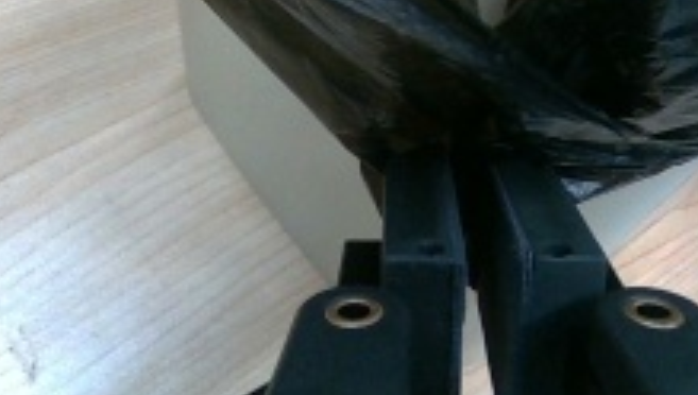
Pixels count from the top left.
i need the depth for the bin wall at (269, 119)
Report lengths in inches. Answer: 7.1
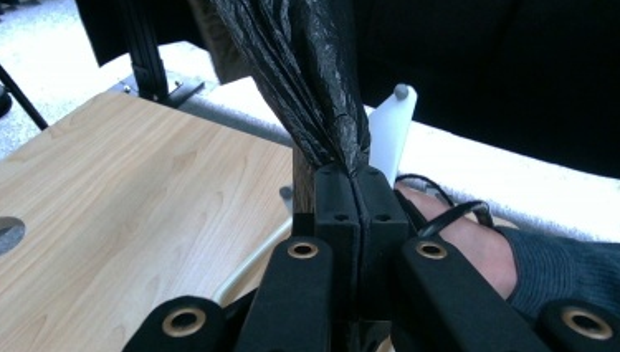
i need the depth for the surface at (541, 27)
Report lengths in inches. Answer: 36.8
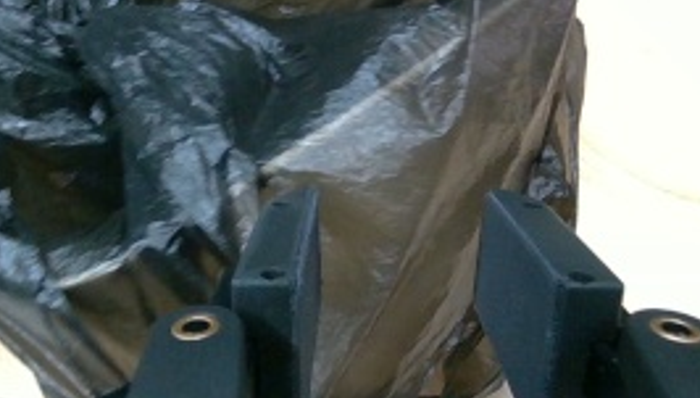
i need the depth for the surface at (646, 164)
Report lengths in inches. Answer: 10.4
